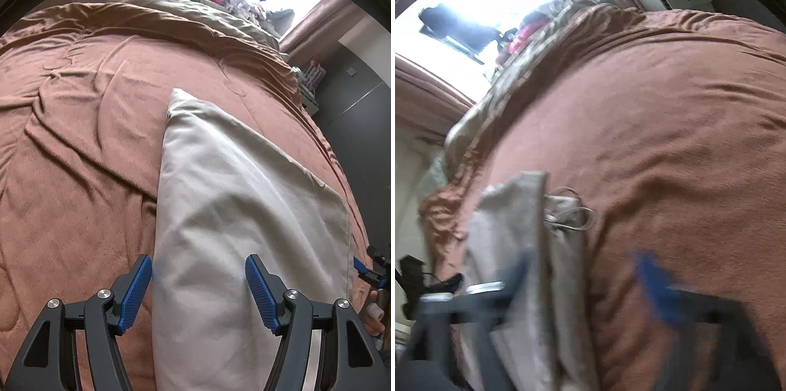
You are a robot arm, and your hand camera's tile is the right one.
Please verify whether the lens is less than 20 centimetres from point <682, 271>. Yes.
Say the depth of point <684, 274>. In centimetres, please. Around 11.6 centimetres.
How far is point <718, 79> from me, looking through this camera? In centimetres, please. The camera is 16.0 centimetres from point <718, 79>.
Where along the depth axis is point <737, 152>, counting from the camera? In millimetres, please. Somewhere near 125 millimetres.
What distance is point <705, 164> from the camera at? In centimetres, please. Roughly 14.1 centimetres from the viewpoint.
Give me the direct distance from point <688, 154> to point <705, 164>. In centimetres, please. Somewhere around 1.9 centimetres.
